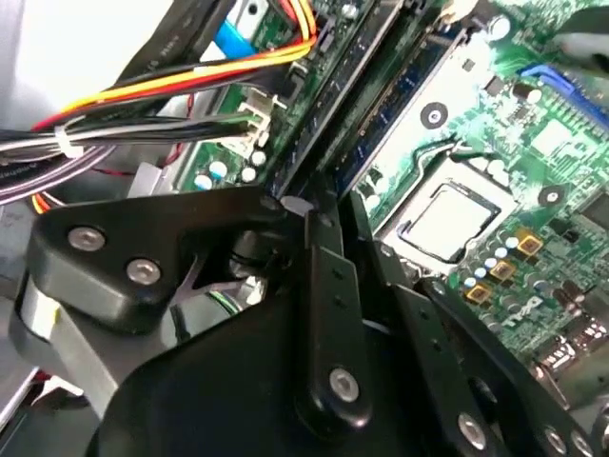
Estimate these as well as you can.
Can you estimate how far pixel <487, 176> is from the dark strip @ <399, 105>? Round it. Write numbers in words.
six centimetres

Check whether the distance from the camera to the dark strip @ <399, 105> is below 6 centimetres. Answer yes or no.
no

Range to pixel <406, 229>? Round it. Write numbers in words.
eighteen centimetres

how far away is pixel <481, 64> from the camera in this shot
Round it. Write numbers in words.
fifteen centimetres

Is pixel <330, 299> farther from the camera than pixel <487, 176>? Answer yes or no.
no

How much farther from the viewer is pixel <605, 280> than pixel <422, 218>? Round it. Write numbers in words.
three centimetres

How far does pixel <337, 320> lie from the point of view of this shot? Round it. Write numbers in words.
eight centimetres

